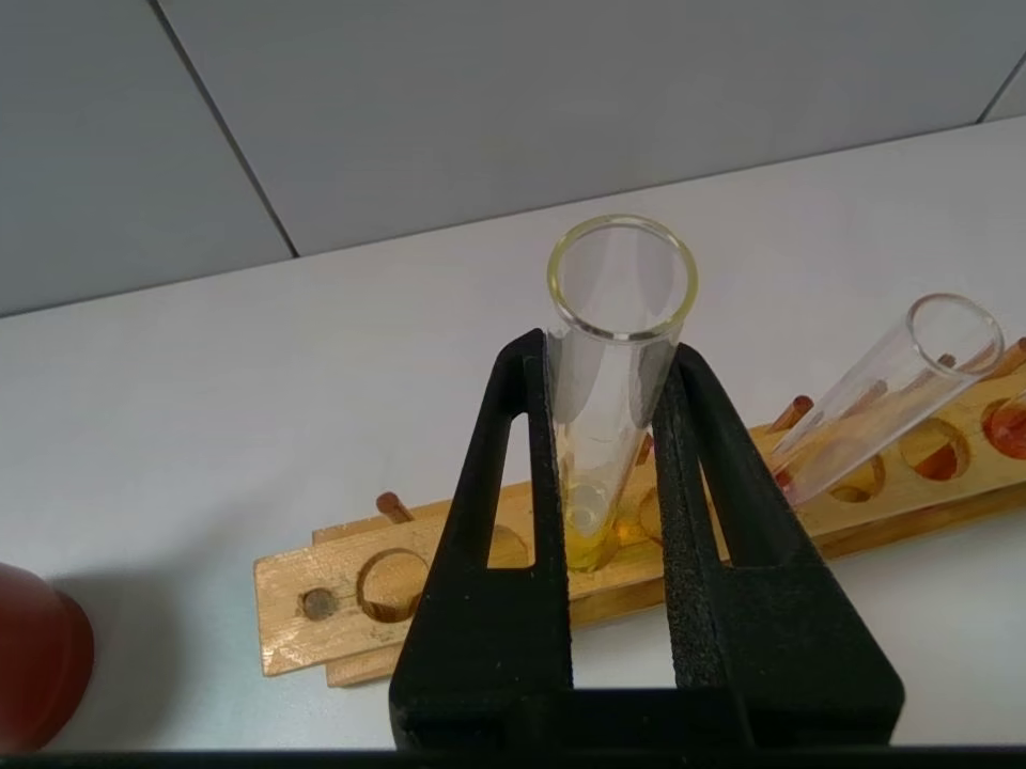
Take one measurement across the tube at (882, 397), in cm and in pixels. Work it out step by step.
Real size ≈ 1.8 cm
Edges: (858, 363), (906, 430)
Apparent size = sqrt((906 - 858)^2 + (430 - 363)^2) = 82 px
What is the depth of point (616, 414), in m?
0.116
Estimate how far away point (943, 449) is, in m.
0.231
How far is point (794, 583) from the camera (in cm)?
7.9
